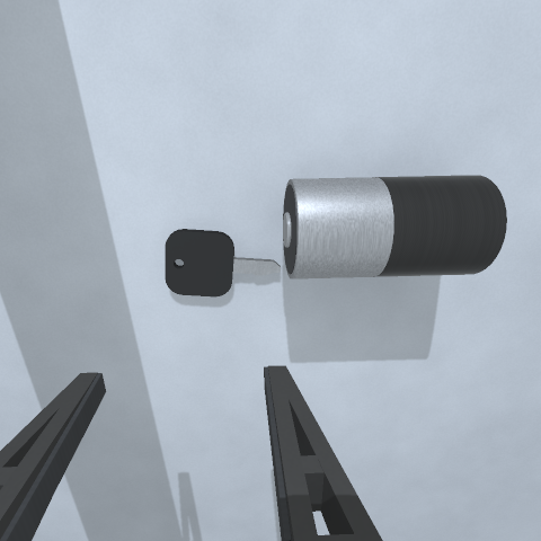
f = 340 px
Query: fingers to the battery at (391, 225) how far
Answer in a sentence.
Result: The battery at (391, 225) is 0.071m away.
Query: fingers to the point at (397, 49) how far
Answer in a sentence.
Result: The point at (397, 49) is 0.120m away.
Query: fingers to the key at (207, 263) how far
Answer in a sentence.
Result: The key at (207, 263) is 0.054m away.
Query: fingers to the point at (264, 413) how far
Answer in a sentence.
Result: The point at (264, 413) is 0.091m away.
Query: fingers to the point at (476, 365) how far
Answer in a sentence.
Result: The point at (476, 365) is 0.142m away.
